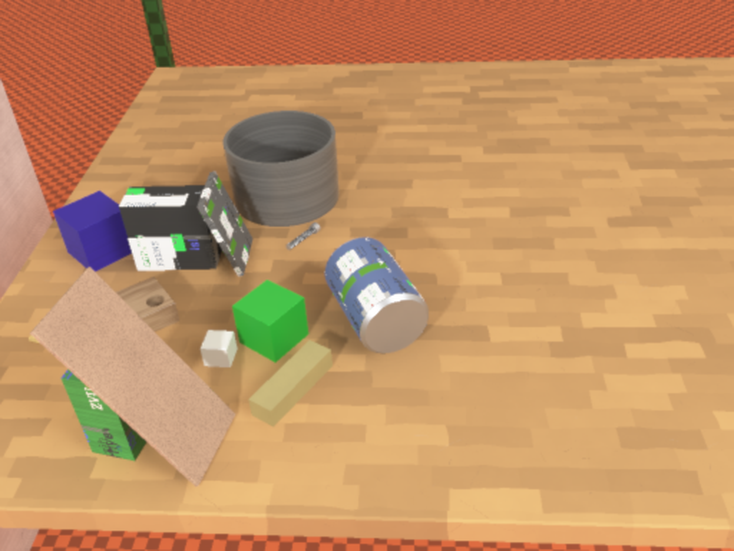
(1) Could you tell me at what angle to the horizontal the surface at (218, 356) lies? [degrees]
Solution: 89 deg
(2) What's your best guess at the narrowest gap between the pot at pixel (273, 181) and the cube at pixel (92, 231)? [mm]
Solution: 135 mm
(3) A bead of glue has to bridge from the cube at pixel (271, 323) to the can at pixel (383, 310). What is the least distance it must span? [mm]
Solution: 35 mm
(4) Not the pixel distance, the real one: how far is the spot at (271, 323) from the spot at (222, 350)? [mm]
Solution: 58 mm
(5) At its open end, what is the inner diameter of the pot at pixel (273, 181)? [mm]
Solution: 131 mm
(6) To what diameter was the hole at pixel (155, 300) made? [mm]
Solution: 19 mm
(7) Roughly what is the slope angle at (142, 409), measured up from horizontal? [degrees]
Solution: 56 deg
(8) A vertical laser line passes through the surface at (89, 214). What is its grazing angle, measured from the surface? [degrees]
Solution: 90 deg
